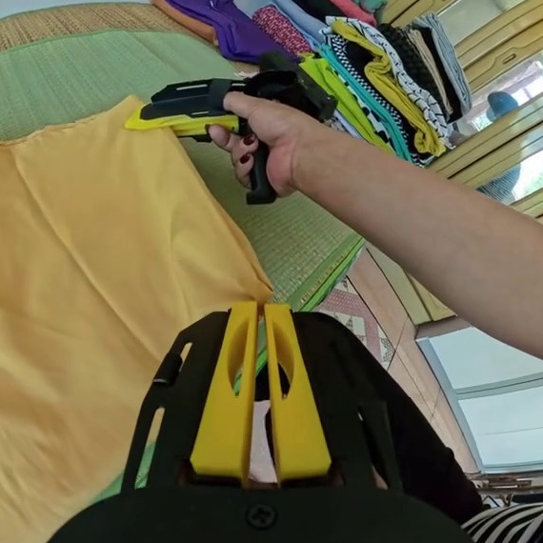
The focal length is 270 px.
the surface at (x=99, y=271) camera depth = 34.4 centimetres
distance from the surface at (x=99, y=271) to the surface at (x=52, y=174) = 21.4 centimetres
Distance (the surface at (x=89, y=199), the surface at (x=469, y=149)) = 221.1 centimetres
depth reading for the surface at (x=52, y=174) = 36.0 centimetres
